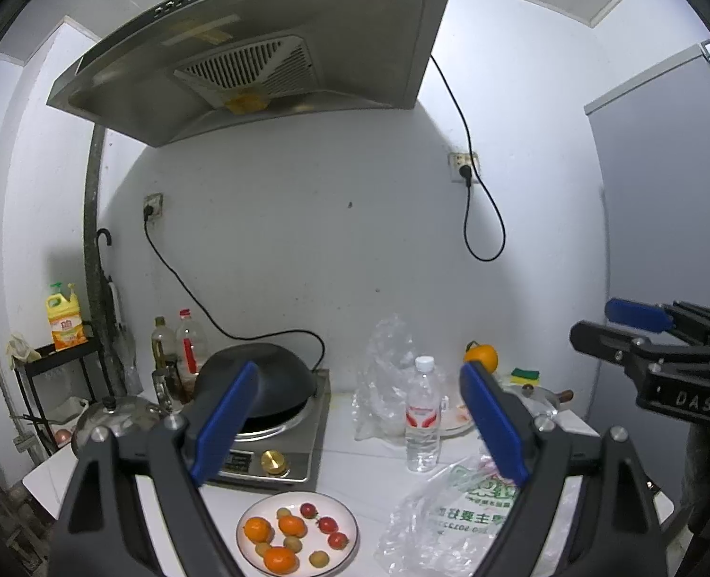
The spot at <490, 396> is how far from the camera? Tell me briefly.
The depth is 3.4 inches.
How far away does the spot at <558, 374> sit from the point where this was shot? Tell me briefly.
31.0 inches or so.
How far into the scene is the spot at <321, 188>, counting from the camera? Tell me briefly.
The camera is 30.1 inches from the spot at <321, 188>.
